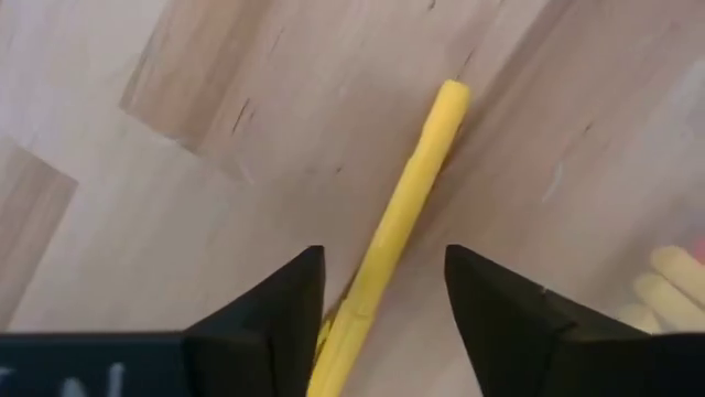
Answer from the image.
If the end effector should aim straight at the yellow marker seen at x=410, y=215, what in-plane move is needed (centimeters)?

0.6 right / 1.5 up

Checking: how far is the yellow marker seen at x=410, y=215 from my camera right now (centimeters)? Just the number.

10.6

